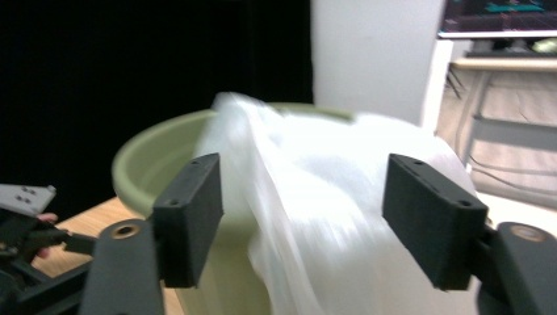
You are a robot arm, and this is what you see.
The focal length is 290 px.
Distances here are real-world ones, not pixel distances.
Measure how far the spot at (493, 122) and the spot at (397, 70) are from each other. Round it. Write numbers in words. sixty centimetres
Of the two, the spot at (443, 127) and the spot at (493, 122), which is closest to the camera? the spot at (493, 122)
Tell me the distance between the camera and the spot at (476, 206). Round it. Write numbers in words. seven centimetres
